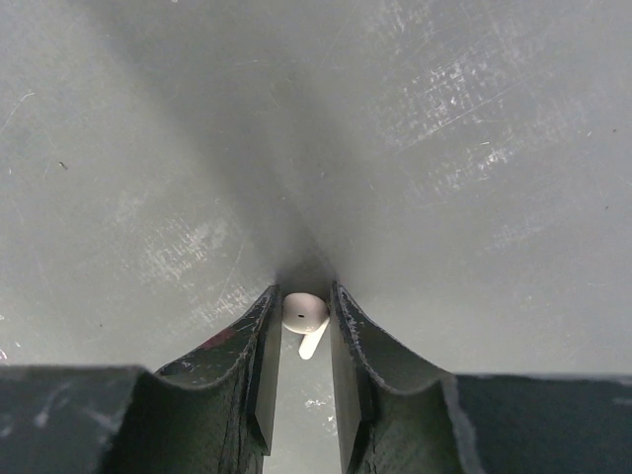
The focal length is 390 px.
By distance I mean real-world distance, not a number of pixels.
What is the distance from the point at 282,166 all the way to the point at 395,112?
40mm

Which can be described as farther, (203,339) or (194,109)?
(203,339)

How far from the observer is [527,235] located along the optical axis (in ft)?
0.446

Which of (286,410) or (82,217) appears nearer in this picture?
(82,217)

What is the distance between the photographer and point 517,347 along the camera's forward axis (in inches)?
6.15

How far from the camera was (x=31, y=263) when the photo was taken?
6.03 inches

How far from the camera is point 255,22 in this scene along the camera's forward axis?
114 mm

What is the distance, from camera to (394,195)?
5.23 inches

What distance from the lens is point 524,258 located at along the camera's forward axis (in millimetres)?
140

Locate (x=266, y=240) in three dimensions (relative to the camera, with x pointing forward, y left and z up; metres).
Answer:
(0.143, 0.018, 0.000)

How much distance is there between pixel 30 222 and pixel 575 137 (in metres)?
0.194

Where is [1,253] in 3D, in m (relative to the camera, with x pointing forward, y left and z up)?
(0.152, 0.125, -0.005)

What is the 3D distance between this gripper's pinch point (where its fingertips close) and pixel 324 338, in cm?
2.4

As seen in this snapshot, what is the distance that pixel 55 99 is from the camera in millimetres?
126

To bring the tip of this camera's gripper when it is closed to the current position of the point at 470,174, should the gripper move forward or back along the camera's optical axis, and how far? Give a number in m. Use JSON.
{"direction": "back", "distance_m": 0.021}

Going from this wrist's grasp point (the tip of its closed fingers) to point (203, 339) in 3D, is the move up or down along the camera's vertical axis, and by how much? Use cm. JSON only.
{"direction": "down", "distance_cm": 2.2}

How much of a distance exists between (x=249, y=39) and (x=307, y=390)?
0.141m

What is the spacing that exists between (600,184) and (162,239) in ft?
0.507

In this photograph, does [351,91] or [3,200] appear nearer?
[351,91]

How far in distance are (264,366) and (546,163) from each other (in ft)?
0.358

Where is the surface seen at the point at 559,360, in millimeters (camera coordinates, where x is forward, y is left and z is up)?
(158, -101, -50)

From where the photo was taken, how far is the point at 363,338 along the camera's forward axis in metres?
0.093

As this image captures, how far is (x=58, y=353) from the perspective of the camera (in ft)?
0.565

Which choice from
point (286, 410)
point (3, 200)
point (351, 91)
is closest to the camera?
point (351, 91)

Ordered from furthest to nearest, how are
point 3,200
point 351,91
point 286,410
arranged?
point 286,410 → point 3,200 → point 351,91

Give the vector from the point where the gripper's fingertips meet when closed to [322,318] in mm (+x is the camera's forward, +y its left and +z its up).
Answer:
(1, -6, -10)
